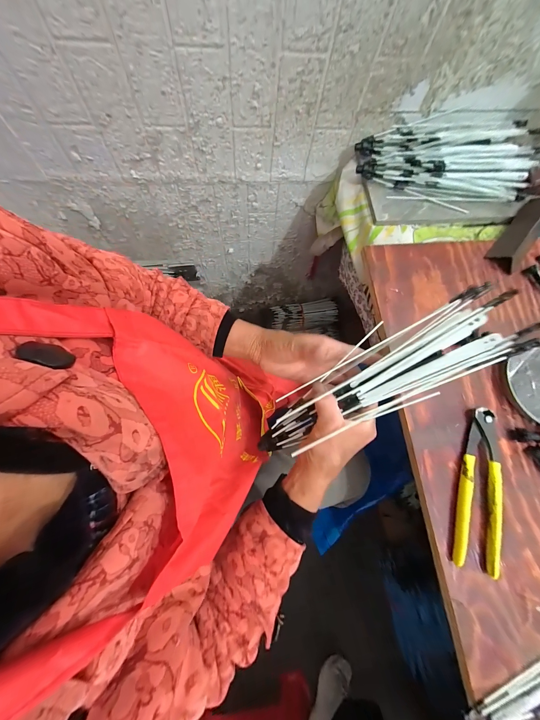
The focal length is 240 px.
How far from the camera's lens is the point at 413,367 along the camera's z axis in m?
0.265

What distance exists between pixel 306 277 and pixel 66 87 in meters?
0.720

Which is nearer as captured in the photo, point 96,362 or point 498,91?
point 96,362

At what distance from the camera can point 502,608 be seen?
29.3 cm

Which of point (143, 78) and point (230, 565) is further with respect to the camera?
point (143, 78)

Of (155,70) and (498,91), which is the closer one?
(155,70)

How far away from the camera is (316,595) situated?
3.415 feet

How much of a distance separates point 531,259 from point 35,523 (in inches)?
28.37

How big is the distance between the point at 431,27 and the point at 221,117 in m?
0.339

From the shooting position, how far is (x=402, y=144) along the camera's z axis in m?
0.462

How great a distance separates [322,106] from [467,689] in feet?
2.801

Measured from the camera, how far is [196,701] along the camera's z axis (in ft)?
0.648

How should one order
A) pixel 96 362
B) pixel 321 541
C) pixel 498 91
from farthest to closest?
pixel 321 541 → pixel 498 91 → pixel 96 362

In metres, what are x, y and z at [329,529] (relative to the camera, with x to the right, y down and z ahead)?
(0.225, 0.643, 0.908)

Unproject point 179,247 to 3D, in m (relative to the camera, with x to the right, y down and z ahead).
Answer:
(-0.270, -0.334, 0.711)

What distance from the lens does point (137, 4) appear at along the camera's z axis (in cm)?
30.8

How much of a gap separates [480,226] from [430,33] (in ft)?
1.008

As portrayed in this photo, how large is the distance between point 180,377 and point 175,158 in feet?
1.660

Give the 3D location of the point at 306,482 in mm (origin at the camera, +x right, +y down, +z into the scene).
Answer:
(42, 143, 280)

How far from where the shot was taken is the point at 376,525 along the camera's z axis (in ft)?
3.235

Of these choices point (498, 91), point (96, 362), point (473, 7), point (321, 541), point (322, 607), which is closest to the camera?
point (96, 362)

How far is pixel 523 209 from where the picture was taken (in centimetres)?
46.9

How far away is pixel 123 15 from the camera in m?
0.313
